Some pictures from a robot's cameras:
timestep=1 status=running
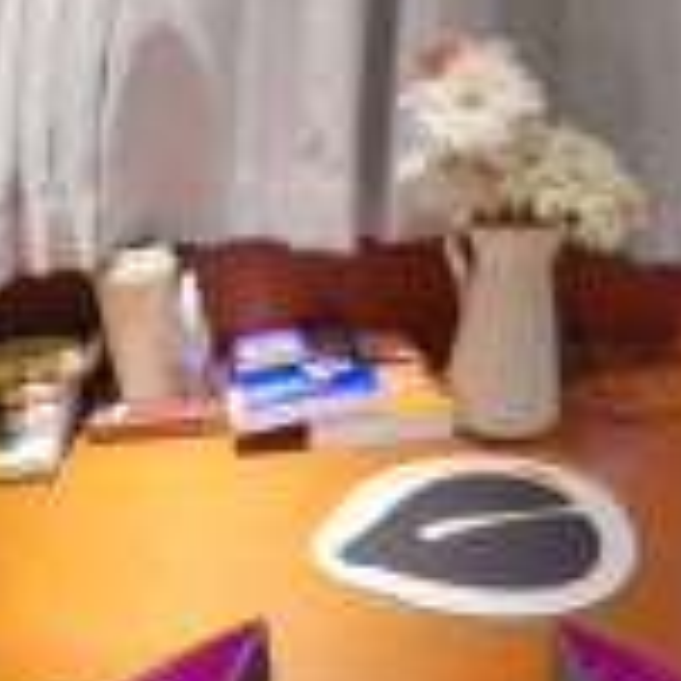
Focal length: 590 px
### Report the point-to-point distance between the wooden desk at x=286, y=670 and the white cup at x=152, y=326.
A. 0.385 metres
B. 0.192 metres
A. 0.385 metres

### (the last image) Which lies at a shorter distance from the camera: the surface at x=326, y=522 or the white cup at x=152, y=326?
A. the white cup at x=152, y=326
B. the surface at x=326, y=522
B. the surface at x=326, y=522

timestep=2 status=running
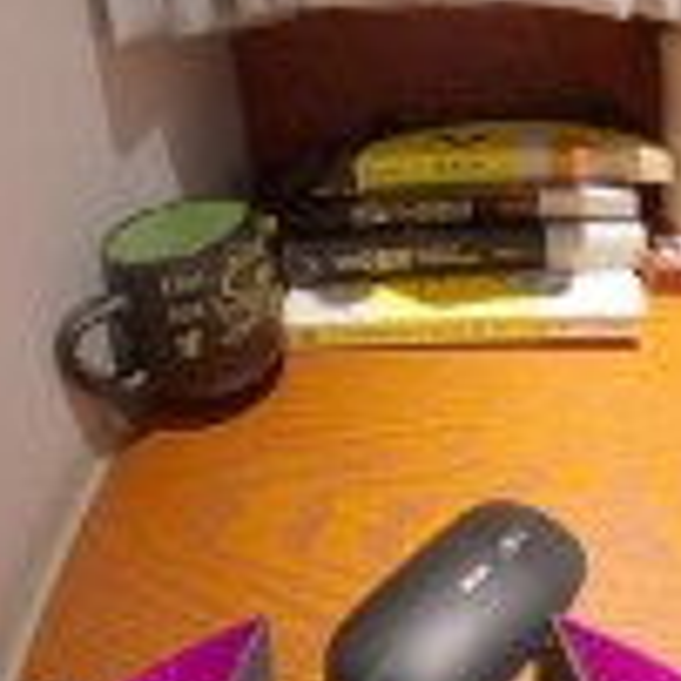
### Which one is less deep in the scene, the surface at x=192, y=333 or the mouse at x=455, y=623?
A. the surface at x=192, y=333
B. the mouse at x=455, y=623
B. the mouse at x=455, y=623

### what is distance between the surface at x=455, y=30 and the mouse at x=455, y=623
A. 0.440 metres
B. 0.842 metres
A. 0.440 metres

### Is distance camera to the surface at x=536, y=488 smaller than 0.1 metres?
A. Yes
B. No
B. No

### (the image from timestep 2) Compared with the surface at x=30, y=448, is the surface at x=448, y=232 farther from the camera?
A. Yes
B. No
A. Yes

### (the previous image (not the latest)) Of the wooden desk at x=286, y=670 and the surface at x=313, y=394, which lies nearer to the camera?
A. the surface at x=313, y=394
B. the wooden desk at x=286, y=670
B. the wooden desk at x=286, y=670

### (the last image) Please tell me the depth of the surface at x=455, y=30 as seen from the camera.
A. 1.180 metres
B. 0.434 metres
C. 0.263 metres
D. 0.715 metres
B. 0.434 metres

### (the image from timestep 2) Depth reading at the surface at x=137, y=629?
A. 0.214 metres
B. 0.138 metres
A. 0.214 metres

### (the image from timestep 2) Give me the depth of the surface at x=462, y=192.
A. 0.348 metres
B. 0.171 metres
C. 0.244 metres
A. 0.348 metres

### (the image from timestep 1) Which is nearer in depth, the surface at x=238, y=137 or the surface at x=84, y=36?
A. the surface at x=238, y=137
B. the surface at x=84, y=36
B. the surface at x=84, y=36

